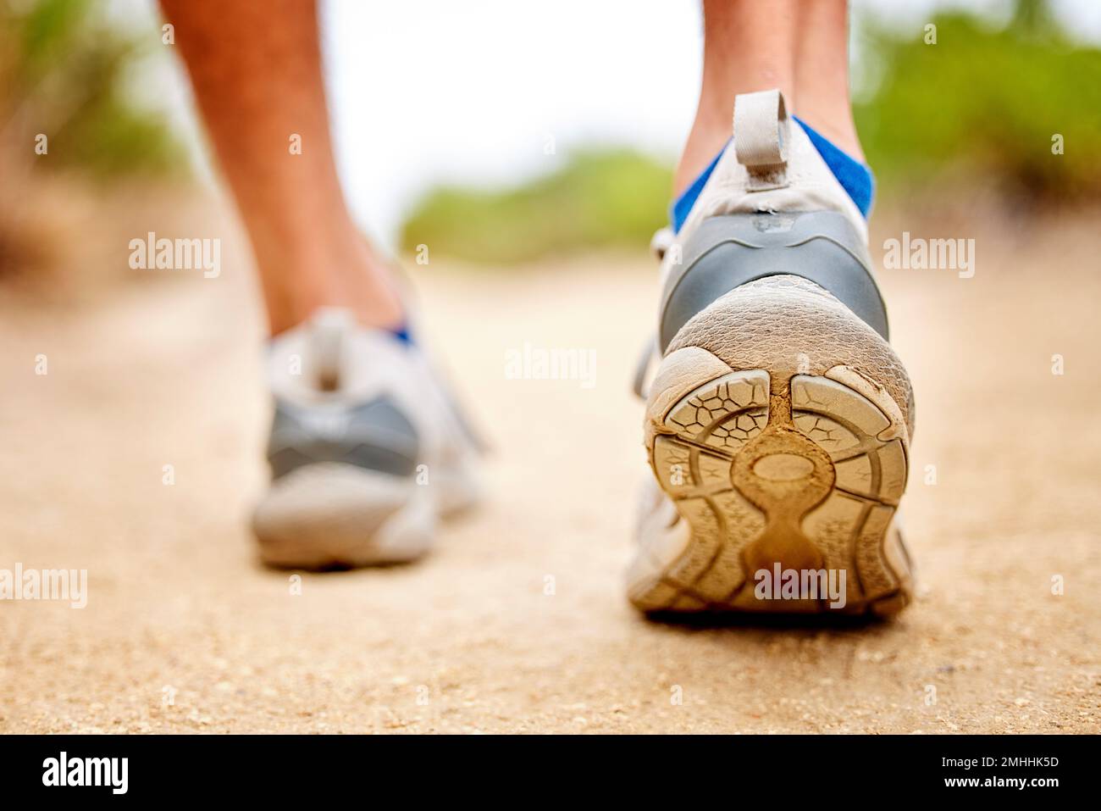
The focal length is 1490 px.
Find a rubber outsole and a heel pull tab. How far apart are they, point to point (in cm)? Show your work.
Rubber outsole: pixel (771, 492), depth ~ 48.5 cm
Heel pull tab: pixel (762, 138), depth ~ 49.3 cm
Offset in the image plane ~ 11.7 cm
Depth offset = 49.3 - 48.5 = 0.8 cm
Distance = sqrt(offset in the image plane**2 + depth offset**2) = sqrt(11.7**2 + 0.8**2) = 11.7 cm
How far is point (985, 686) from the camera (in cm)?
49.3
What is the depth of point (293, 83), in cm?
67.4
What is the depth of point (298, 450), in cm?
64.5
